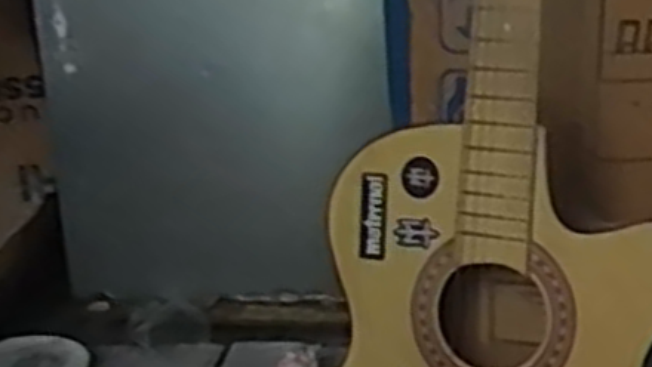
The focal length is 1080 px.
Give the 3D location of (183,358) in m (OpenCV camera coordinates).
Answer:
(-0.195, 0.242, 1.507)

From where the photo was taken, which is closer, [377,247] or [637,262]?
[637,262]

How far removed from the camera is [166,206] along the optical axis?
164.1cm

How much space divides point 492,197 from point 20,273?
948mm

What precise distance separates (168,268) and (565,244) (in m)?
0.976

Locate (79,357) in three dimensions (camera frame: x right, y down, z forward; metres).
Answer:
(-0.325, 0.232, 1.471)

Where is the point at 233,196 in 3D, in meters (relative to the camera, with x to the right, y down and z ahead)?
(-0.137, 0.020, 1.649)

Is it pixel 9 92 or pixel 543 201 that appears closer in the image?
pixel 543 201

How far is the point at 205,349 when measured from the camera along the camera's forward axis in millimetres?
1514

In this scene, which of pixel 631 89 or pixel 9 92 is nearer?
pixel 631 89

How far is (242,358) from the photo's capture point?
1479mm

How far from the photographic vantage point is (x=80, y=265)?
1.601 meters

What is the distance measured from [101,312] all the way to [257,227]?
26.1 centimetres

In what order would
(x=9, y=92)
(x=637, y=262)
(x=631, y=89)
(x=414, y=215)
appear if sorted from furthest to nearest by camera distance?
(x=9, y=92)
(x=631, y=89)
(x=414, y=215)
(x=637, y=262)

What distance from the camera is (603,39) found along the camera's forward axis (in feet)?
3.072

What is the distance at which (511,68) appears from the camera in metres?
0.780

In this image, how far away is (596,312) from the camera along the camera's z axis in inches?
29.30

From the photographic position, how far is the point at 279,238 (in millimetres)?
1680

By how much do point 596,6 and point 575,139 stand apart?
0.391 feet

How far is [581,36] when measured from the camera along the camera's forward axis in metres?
0.934

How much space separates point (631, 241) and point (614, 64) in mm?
263

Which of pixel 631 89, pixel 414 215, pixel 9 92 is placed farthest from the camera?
pixel 9 92

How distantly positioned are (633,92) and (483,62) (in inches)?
9.17
